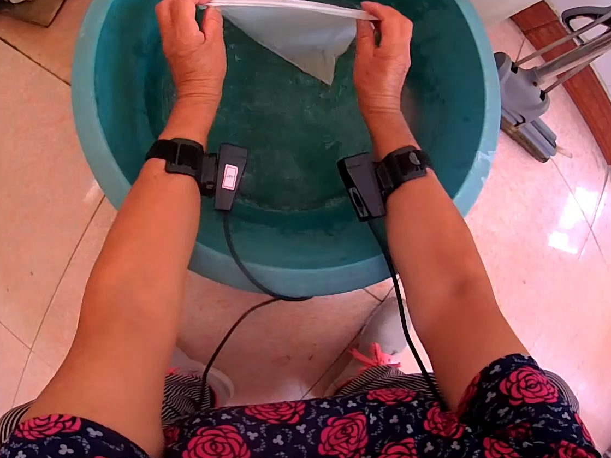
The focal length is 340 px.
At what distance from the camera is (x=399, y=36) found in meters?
0.313

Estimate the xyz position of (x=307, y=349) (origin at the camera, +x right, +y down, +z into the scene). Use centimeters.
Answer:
(0.9, 21.7, 57.8)

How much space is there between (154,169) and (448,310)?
0.982ft

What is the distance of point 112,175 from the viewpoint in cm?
31.0

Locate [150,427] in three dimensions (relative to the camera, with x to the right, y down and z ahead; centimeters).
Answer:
(-9.6, 13.1, 17.4)

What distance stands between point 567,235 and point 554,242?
2.64 inches

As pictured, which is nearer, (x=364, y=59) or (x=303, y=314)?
(x=364, y=59)

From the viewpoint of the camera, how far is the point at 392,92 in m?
0.345

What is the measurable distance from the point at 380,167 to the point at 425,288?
0.438ft

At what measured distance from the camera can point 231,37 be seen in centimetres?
45.3

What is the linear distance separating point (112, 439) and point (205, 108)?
29.7 cm

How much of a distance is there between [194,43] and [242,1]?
3.05 inches

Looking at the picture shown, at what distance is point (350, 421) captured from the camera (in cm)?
21.0

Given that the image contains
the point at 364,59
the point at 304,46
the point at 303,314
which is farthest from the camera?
the point at 303,314

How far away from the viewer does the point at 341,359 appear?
0.593 m

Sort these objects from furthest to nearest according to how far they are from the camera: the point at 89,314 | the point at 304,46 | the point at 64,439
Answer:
the point at 304,46
the point at 89,314
the point at 64,439

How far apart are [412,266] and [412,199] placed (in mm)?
68

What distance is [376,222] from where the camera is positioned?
0.357 m

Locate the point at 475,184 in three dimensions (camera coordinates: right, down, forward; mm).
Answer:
(221, -56, 391)

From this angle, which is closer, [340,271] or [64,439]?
[64,439]

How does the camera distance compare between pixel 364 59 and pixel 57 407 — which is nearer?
pixel 57 407

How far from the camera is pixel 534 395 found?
0.560ft

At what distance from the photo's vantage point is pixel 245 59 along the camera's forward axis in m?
0.467
